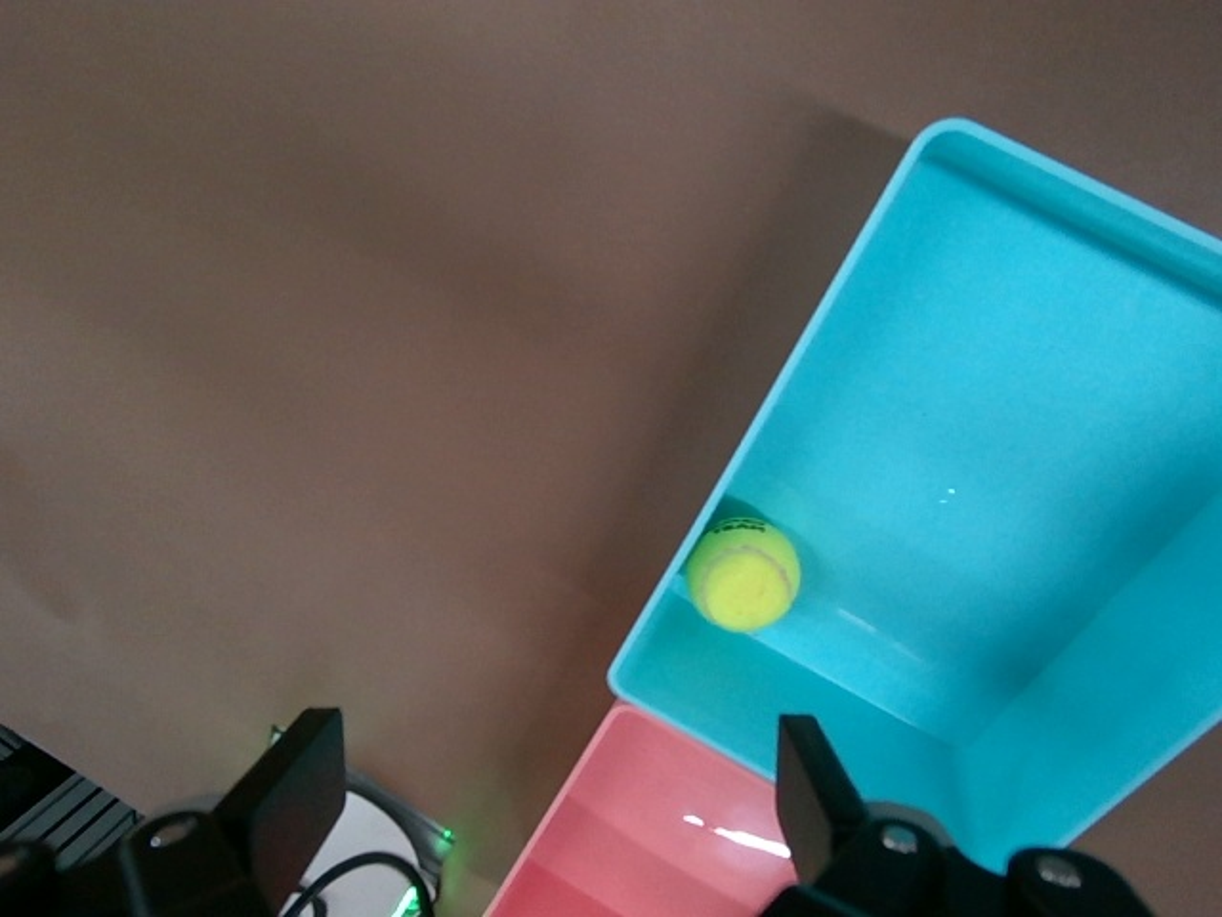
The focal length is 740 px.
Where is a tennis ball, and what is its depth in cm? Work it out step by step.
Location: (745, 572)
Endpoints: (704, 614), (783, 534)
Size in the image = √((783 - 704)² + (614 - 534)²) = 112 px
Actual size ≈ 6.5 cm
Depth = focal length × actual size / size in the image = 740 × 6.5 / 112 = 42.9 cm
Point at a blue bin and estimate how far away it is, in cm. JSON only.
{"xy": [982, 447], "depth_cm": 40.4}
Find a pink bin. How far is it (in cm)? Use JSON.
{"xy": [659, 830], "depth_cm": 58.6}
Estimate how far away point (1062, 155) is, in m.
0.342
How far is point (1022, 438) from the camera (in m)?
0.397
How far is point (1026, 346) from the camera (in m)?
0.378
